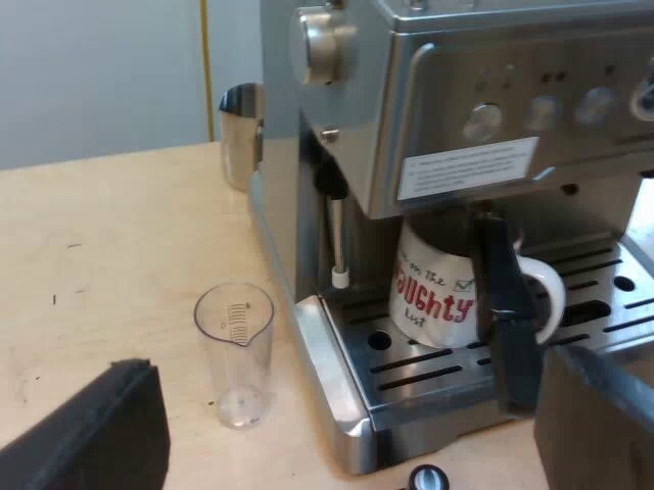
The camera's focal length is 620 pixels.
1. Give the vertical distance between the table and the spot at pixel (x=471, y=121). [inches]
10.8 inches
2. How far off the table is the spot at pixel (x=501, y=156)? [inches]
9.9 inches
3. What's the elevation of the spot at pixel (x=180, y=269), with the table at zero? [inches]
0.0 inches
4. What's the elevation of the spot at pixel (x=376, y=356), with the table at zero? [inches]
2.2 inches
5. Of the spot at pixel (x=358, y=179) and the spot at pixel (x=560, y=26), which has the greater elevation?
the spot at pixel (x=560, y=26)
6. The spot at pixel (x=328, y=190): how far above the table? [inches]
6.6 inches
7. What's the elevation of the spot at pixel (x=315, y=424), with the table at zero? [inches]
0.0 inches
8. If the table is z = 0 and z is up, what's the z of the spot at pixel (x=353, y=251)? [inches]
4.1 inches
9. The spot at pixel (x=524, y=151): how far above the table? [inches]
9.9 inches
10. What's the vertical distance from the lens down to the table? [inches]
16.5 inches
